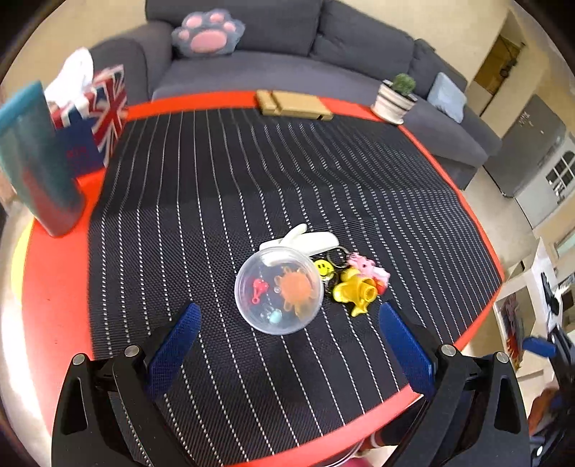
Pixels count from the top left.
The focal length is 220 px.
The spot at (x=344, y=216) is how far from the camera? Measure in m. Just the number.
0.233
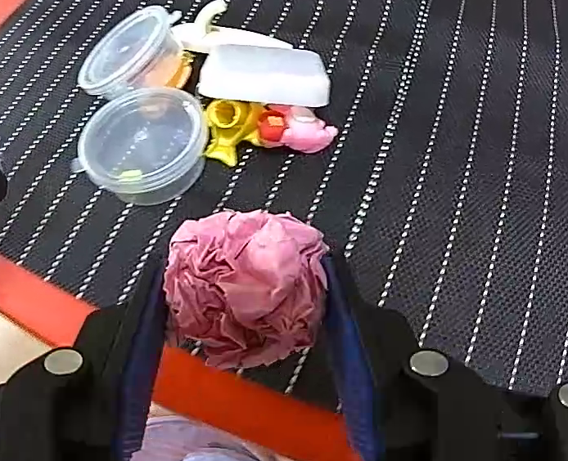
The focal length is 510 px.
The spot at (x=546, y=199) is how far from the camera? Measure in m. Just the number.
0.209
